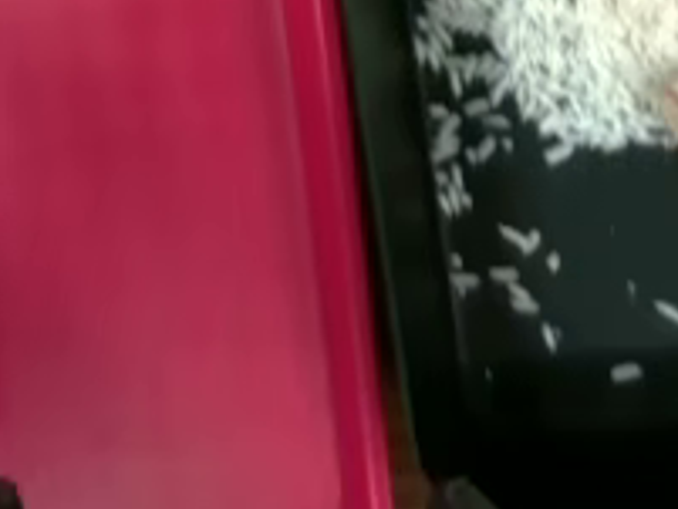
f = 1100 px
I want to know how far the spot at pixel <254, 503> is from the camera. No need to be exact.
12 in

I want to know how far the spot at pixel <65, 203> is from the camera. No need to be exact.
11 in

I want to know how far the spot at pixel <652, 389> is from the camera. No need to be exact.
11 in

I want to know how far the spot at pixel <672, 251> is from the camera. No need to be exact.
11 in

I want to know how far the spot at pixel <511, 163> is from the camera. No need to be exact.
11 in

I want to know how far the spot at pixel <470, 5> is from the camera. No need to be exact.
10 in

